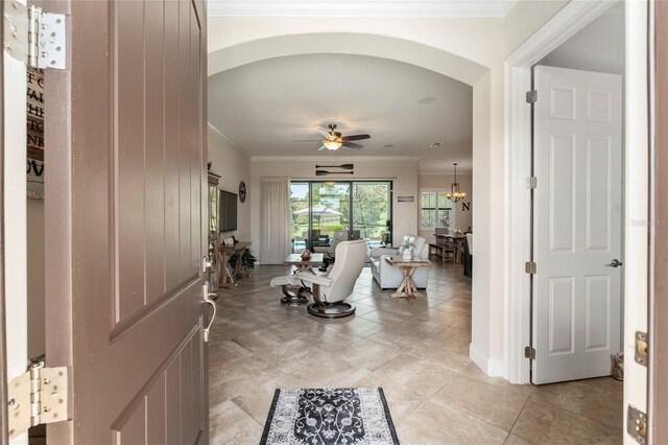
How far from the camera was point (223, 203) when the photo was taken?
18.8 ft

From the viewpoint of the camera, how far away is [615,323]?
236cm

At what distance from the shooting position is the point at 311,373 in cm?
245

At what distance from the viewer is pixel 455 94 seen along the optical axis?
3994mm

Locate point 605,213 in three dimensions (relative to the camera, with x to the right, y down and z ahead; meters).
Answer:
(2.07, -0.07, 2.29)

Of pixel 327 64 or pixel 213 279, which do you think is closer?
pixel 327 64

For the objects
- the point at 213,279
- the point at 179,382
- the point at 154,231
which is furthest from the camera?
the point at 213,279

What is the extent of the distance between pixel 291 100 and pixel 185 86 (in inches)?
129

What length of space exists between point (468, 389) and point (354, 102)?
3.65 m

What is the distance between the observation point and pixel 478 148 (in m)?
2.64

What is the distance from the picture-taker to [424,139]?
247 inches

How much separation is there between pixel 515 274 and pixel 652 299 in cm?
187

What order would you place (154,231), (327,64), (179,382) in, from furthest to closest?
(327,64), (179,382), (154,231)

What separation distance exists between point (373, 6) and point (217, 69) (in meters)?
1.31

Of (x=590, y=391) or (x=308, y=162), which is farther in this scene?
(x=308, y=162)

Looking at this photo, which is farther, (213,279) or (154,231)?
(213,279)

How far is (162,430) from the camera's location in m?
0.92

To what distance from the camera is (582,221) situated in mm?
2275

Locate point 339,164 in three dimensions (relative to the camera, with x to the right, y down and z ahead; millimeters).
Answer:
(155, -1561, 8109)

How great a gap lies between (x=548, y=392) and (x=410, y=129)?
4469 mm

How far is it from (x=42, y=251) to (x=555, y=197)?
2.82 m

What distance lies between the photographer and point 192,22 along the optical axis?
4.00 feet

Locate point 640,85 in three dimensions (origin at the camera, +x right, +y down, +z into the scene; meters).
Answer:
(0.62, -0.28, 0.61)
